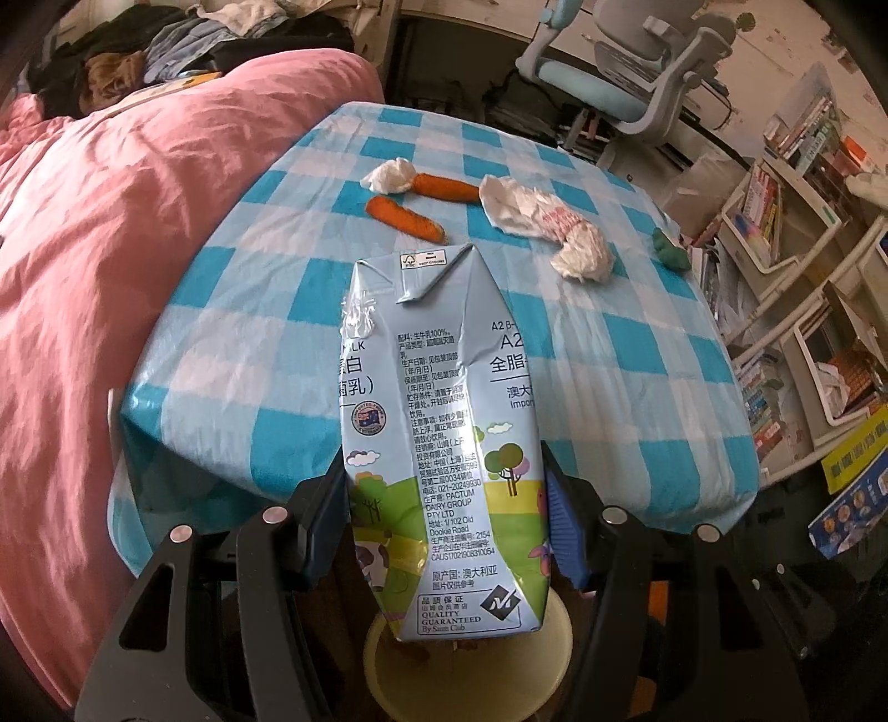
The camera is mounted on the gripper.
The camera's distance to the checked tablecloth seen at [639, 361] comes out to 23.5cm.
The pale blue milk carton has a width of 5.9cm.
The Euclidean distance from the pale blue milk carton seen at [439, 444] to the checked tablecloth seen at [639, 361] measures 20.7cm.
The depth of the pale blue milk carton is 9.9cm.
